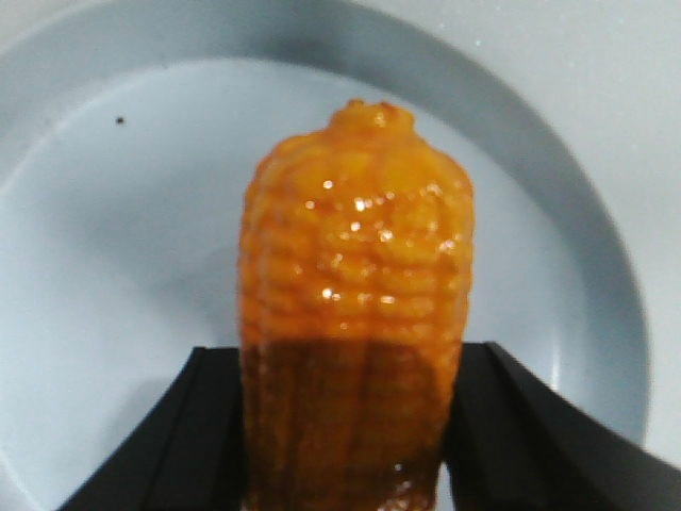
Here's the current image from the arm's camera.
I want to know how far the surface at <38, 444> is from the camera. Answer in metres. Maybe 0.149 m.
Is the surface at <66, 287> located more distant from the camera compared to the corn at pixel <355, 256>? Yes
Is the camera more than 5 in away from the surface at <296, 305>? No
